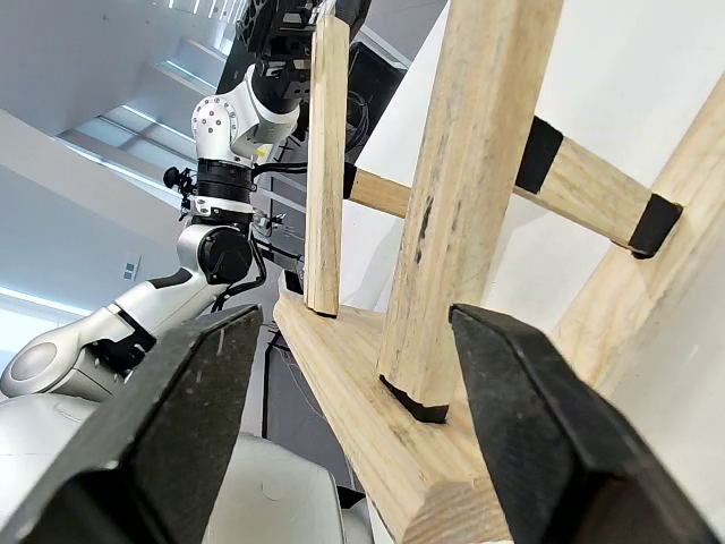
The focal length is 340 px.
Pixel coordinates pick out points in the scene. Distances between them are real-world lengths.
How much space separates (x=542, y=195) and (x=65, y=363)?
1.232 feet

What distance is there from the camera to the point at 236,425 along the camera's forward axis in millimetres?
85

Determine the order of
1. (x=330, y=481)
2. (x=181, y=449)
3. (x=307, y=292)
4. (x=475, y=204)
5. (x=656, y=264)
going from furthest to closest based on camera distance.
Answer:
(x=330, y=481), (x=307, y=292), (x=656, y=264), (x=475, y=204), (x=181, y=449)

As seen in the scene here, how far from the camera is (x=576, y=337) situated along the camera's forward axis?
181 mm

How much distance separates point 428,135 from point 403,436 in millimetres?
98

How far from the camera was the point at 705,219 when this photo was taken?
0.506 feet

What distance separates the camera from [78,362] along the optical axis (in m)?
0.302

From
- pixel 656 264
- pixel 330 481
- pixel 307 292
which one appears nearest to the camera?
pixel 656 264

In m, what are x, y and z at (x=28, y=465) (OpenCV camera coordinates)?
(-0.205, 0.107, 0.210)

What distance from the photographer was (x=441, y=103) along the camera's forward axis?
111 mm

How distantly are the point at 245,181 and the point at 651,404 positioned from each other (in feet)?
1.308

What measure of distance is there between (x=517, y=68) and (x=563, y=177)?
53 millimetres

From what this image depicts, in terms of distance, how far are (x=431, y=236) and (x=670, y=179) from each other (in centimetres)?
15.4

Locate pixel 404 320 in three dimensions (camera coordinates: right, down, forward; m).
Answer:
(0.016, 0.009, 0.120)

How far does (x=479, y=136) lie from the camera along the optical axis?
10.0 centimetres

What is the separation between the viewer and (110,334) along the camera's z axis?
32.4 centimetres

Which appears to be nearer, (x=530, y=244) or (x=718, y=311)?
(x=718, y=311)

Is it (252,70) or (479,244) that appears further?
(252,70)

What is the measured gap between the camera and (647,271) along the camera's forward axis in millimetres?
166

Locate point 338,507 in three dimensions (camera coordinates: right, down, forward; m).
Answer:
(-0.018, 0.190, 0.307)

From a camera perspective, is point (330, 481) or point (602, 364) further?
point (330, 481)

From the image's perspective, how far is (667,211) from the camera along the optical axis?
0.516 ft

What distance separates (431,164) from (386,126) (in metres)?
0.555
